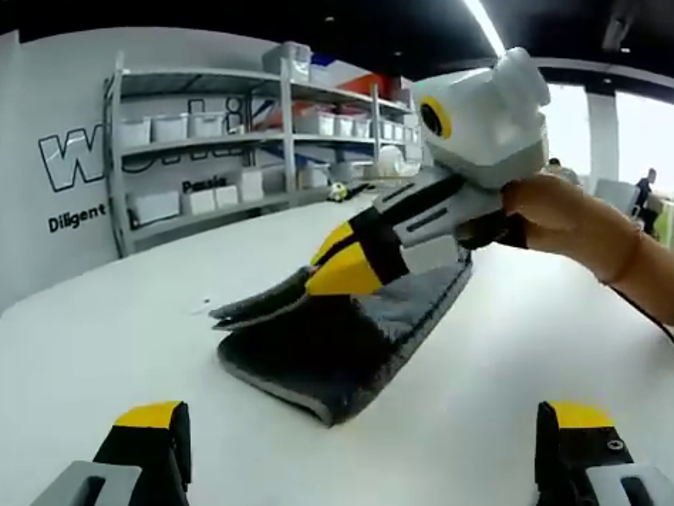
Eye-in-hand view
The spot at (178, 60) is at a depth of 2163 mm.
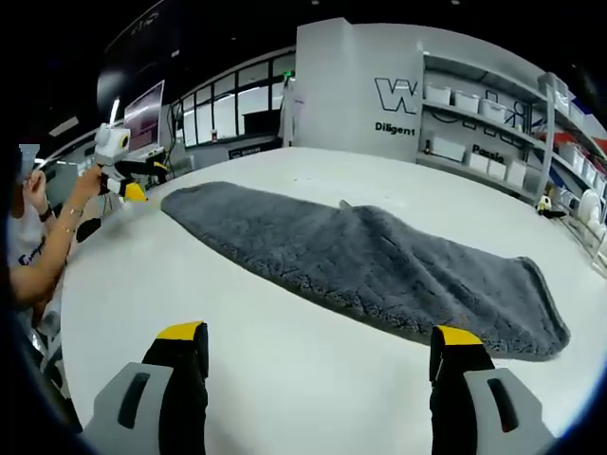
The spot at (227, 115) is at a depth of 3784 mm.
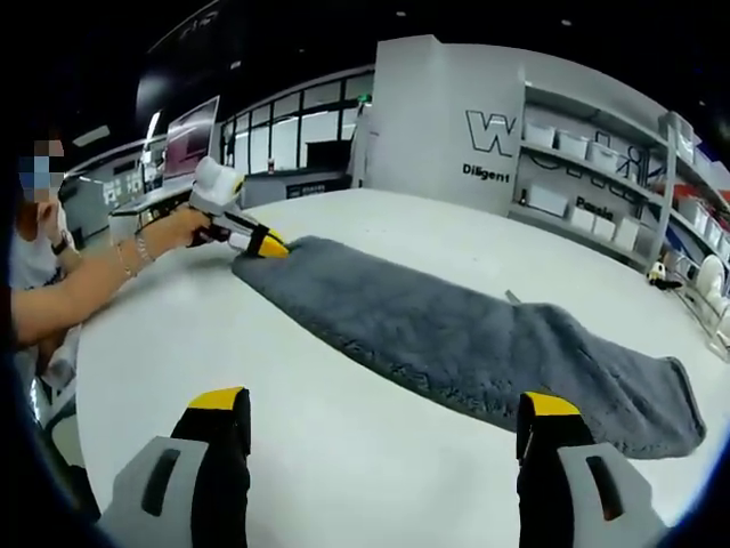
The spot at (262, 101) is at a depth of 3616 mm.
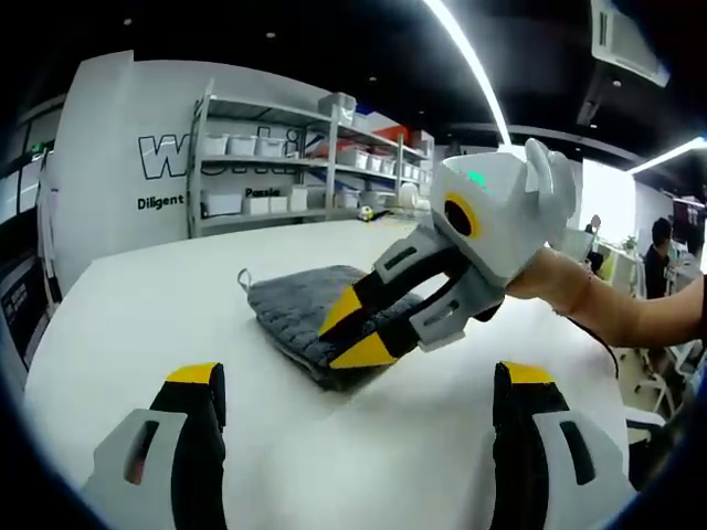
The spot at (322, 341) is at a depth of 185 mm.
